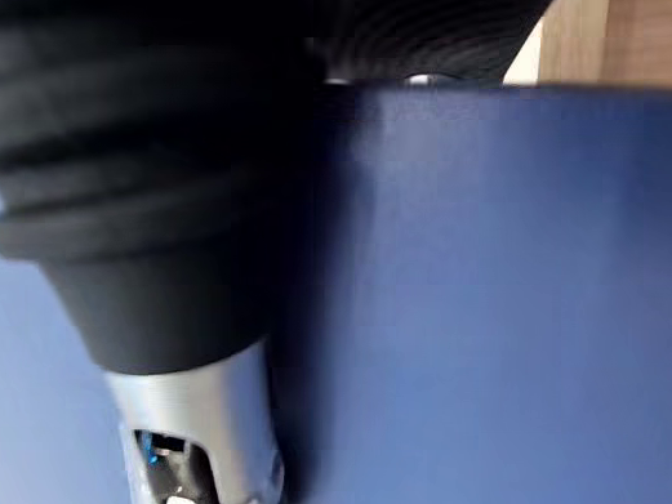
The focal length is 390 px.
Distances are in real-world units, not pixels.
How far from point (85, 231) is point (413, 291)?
0.07 meters

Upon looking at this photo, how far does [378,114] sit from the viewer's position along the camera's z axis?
8.1 centimetres

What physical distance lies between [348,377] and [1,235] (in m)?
0.08

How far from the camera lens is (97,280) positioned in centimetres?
6.0

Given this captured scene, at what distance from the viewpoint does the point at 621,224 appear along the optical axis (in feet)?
0.24

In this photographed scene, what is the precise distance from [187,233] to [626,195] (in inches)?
2.91

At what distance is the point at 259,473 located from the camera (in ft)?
0.27

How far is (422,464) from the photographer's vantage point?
9.7cm

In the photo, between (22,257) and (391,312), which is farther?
(391,312)

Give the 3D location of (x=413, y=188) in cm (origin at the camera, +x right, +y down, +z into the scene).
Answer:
(1.6, -1.3, 8.3)

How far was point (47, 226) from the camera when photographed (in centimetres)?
5.9

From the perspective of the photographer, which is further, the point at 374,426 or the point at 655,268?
the point at 374,426

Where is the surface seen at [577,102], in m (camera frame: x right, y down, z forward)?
(0.041, -0.025, 0.071)

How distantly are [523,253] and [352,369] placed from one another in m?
0.05

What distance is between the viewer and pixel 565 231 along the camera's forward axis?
0.08 metres

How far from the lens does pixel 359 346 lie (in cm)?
9.5

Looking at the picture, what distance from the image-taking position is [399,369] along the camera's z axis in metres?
0.09

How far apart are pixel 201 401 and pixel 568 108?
8.2 cm

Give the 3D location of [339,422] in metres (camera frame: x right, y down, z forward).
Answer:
(0.001, 0.046, 0.102)

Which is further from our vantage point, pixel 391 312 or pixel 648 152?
pixel 391 312

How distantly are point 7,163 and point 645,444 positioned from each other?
0.13 metres
